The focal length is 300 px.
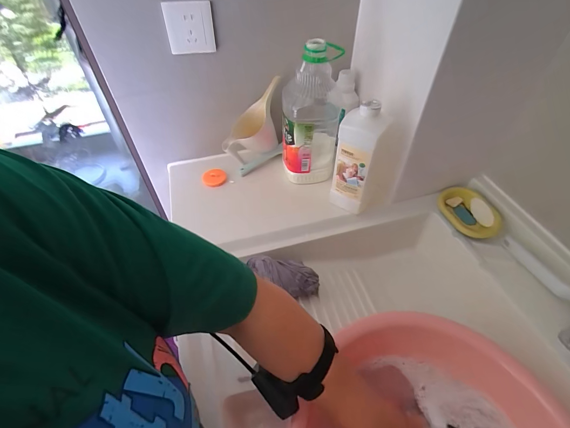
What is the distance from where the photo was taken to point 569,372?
0.470m

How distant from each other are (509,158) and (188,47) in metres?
0.680

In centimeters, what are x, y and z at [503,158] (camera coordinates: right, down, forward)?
(44.1, -11.1, 61.2)

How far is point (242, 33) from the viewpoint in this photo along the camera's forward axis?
679 millimetres

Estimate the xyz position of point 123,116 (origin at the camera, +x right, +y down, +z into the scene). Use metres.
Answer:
(-0.370, -0.222, 0.696)

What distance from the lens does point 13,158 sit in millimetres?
208

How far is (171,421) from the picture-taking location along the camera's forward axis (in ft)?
0.747

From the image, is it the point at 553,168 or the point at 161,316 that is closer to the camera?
the point at 161,316

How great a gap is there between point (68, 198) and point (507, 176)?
74.9 cm

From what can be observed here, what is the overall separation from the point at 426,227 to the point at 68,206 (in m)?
0.654

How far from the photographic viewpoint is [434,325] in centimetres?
48.1

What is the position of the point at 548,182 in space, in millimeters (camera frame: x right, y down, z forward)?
(524, -62, 605)

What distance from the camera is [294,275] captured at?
1.854 ft

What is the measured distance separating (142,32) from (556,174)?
84.1cm

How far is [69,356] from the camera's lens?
185 millimetres

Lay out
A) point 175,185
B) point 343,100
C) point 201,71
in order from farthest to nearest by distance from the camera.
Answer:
1. point 175,185
2. point 343,100
3. point 201,71

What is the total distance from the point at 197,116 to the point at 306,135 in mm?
279

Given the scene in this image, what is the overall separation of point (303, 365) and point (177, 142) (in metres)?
0.613

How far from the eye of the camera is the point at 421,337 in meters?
0.491

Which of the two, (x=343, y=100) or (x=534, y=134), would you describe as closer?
(x=534, y=134)

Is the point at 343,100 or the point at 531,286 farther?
the point at 343,100

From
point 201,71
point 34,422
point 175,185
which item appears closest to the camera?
point 34,422

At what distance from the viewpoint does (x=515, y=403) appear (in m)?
0.481
